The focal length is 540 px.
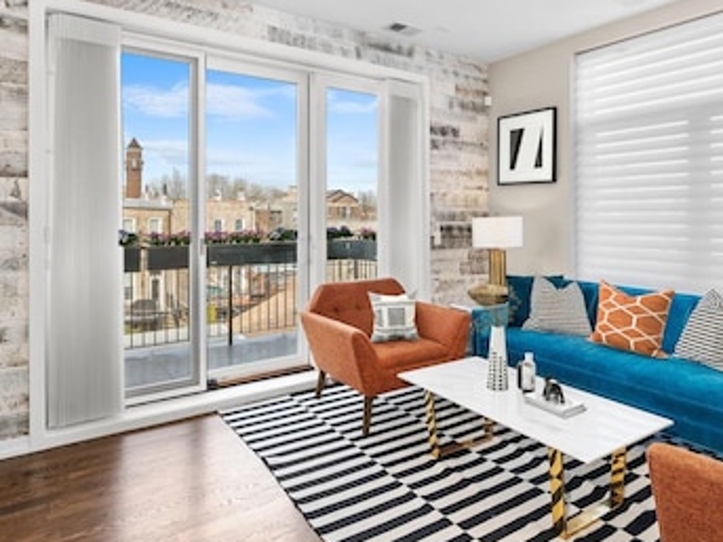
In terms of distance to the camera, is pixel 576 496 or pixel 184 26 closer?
pixel 576 496

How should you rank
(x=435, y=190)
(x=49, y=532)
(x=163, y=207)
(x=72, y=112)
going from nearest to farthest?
(x=49, y=532), (x=72, y=112), (x=163, y=207), (x=435, y=190)

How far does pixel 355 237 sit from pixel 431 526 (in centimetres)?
262

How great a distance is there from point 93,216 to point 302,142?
1.61m

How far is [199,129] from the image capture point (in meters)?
3.71

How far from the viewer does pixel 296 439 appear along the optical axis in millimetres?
3238

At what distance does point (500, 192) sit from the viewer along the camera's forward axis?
499 cm

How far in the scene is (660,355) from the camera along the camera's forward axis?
3.20m

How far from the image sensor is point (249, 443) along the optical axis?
3239 mm

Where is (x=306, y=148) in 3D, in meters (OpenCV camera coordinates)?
(-0.42, -1.00, 4.24)

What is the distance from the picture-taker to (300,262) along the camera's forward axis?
4345mm

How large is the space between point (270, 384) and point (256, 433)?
705 millimetres

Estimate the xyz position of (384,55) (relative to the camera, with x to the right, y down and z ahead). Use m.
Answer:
(0.21, -1.84, 4.37)

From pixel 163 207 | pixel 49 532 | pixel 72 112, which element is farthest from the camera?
pixel 163 207

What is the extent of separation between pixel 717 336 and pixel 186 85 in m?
3.67

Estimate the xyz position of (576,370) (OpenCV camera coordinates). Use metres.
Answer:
(1.34, 0.60, 3.29)

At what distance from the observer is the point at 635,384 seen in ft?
9.68

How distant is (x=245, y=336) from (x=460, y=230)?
2139 millimetres

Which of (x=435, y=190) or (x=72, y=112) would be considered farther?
(x=435, y=190)

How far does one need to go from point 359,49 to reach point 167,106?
62.1 inches

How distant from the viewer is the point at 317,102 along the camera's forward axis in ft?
13.7

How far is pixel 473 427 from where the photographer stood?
329 cm

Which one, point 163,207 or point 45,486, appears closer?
point 45,486
